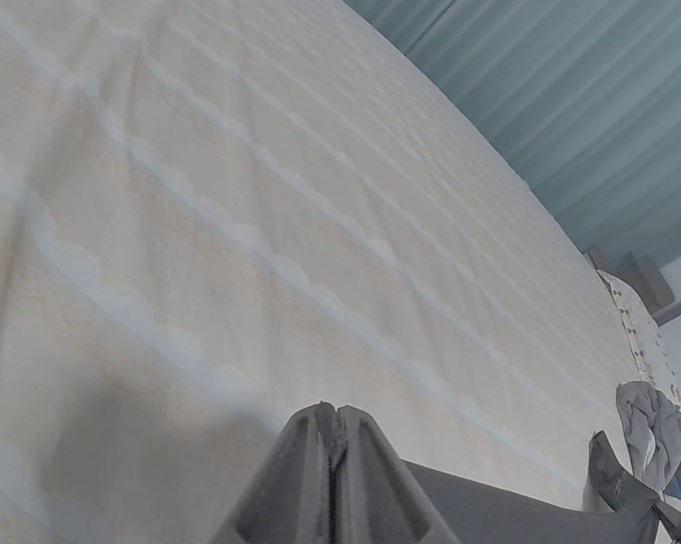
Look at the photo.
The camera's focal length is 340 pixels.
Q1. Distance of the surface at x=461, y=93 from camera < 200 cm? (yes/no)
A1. yes

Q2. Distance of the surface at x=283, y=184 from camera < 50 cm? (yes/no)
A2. yes

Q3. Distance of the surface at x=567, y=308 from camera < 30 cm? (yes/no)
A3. no

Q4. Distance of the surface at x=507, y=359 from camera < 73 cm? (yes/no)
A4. yes

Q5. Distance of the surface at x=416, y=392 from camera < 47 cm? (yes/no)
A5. yes

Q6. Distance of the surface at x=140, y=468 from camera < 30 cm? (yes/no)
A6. yes

